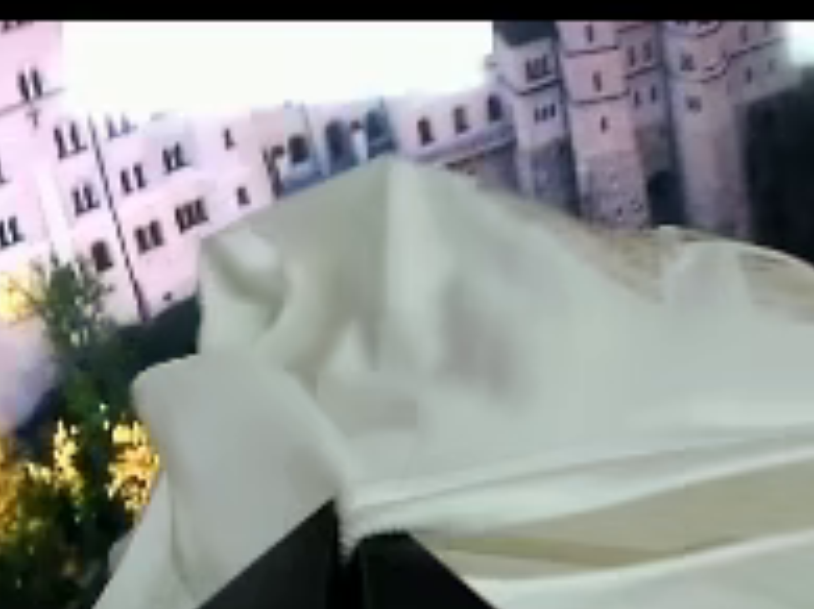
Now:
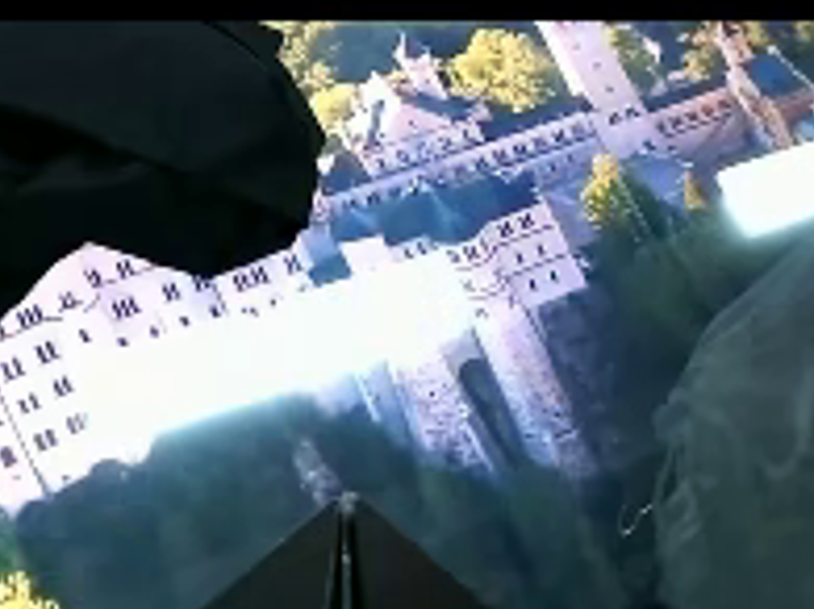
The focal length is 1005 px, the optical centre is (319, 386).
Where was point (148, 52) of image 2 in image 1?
out of view
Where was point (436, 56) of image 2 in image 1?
out of view
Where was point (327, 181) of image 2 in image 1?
out of view
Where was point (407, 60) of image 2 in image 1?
out of view
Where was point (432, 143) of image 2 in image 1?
out of view
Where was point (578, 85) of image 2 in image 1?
out of view
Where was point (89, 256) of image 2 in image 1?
out of view
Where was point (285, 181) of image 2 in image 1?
out of view
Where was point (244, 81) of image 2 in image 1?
out of view
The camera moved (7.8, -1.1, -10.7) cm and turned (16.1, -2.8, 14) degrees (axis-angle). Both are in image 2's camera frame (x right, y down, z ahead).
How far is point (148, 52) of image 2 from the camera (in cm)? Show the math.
Same point in image 1: out of view, so can't triangulate
Estimated depth: about 51.7 cm
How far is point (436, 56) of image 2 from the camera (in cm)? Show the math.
Same point in image 1: out of view, so can't triangulate
Estimated depth: about 65.8 cm
